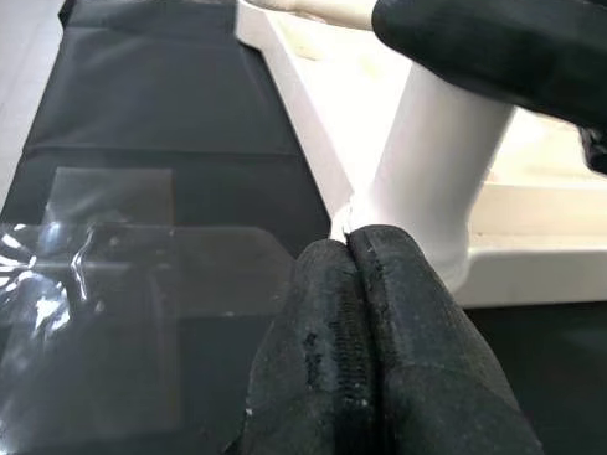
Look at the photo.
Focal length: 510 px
### From this vantage point, how far off is the point at (602, 106), in centimetres? Tell me briefly.
Approximately 11.0 cm.

### From the camera, how far is the point at (40, 342), in centimetres? Tell me briefly.
About 20.0 cm from the camera.

### By what amount is the point at (124, 166) deeper than the point at (78, 242), in centimetres? Tell me briefly.
5.2 cm behind.

### Depth of the point at (125, 22) from the viewer, in centimetres? Tell me briefly.
The camera is 44.9 cm from the point at (125, 22).

### i need the depth for the point at (112, 270)
I need it in centimetres. Tell me briefly.
I'd estimate 23.0 cm.

